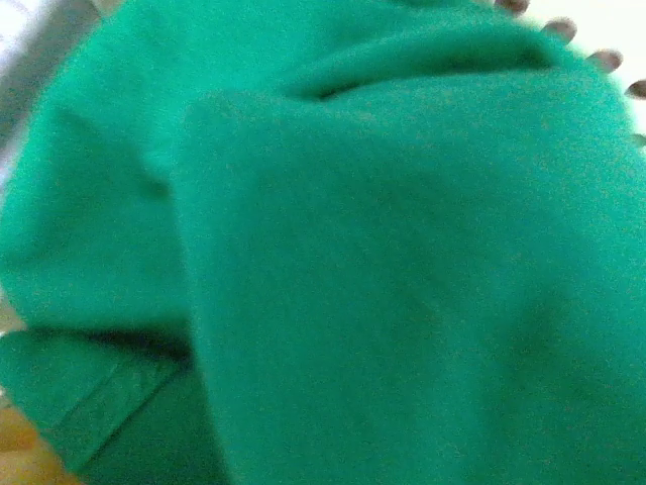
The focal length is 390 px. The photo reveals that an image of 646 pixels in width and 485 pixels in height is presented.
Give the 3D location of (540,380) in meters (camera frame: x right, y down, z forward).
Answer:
(0.036, 0.023, 0.065)

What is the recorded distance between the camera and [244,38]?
0.148m

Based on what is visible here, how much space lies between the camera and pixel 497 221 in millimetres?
70

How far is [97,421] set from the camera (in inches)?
2.81

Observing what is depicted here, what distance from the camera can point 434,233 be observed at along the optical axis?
0.071m

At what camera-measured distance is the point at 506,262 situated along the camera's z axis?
0.068 m

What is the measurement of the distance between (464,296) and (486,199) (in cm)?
1.9

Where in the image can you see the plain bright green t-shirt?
(404, 284)

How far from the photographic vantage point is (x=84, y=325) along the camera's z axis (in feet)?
0.325

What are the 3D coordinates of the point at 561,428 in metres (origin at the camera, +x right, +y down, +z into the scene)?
(0.039, 0.030, 0.064)

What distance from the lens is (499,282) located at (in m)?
0.067

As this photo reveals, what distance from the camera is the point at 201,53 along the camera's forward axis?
0.477 feet

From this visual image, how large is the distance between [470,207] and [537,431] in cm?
4.0
